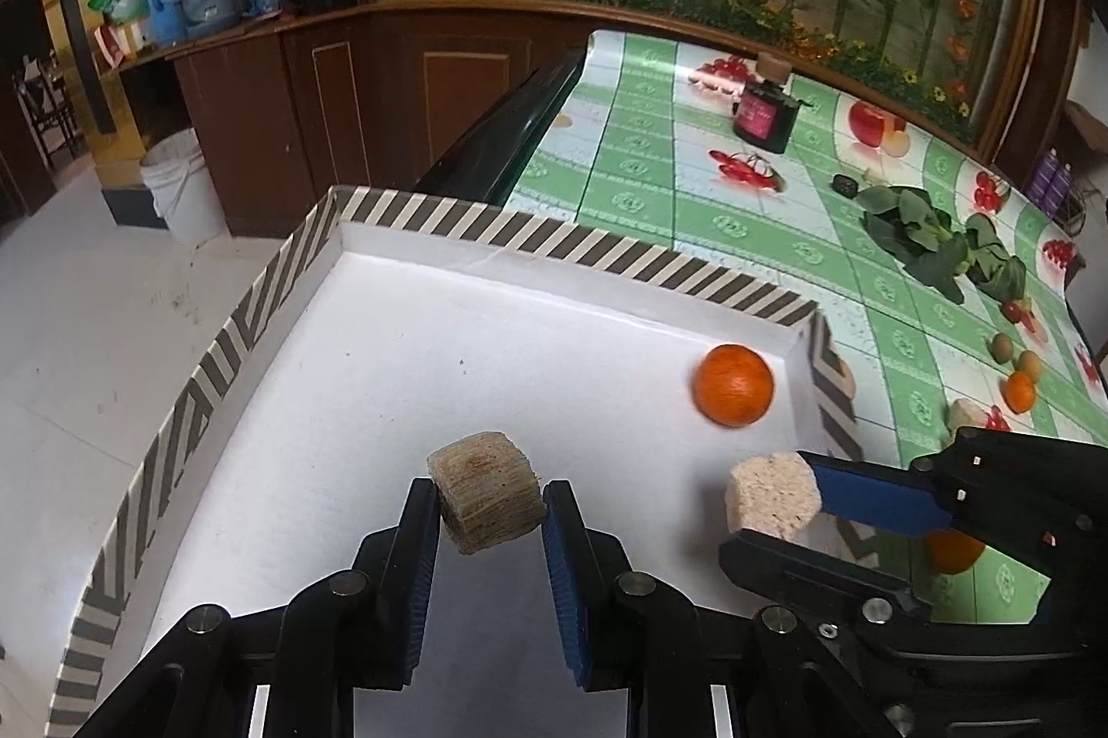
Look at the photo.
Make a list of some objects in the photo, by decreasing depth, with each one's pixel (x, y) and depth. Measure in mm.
- white plastic bucket: [175, 171]; 1237 mm
- dark glass bottle: [766, 117]; 327 mm
- orange fruit: [732, 386]; 159 mm

